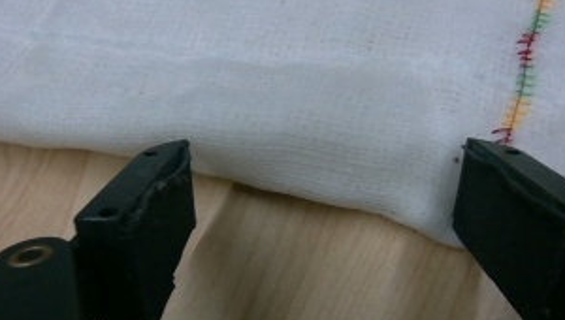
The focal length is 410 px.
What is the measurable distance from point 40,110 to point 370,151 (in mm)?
84

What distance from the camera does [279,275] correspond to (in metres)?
0.103

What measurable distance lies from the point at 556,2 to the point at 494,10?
23 millimetres

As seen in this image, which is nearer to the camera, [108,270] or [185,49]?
[108,270]

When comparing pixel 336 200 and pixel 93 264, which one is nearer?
pixel 93 264

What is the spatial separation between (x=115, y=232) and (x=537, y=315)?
0.240ft

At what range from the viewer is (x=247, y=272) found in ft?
0.341

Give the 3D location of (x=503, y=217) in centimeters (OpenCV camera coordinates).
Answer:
(4.2, 1.1, 7.6)

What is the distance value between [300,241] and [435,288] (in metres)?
0.036

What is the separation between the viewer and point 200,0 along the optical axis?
117 millimetres

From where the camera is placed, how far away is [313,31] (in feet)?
0.352

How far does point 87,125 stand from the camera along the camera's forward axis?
0.104 meters

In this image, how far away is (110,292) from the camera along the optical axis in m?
0.068

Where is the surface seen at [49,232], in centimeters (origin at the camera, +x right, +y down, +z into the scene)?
(-6.3, 2.0, 11.3)

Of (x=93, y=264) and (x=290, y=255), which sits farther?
(x=290, y=255)

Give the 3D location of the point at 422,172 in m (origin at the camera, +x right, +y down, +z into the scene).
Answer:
(0.032, 0.003, 0.091)

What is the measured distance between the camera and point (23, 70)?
0.373 feet

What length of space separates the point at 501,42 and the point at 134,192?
0.334 feet

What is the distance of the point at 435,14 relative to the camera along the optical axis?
10.9 centimetres

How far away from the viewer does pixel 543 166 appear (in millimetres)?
75
